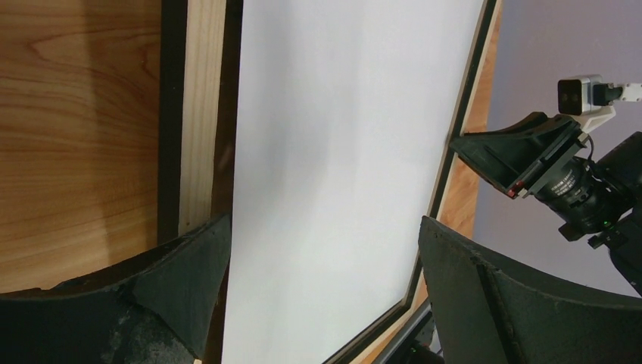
Left of the end effector or right of it, where's the white sheet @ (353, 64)? Answer in a sentence.
The answer is right.

What is the projected distance from the fingertips to the white sheet along the approach direction in cm? Tell me briefly.
12.2 cm.

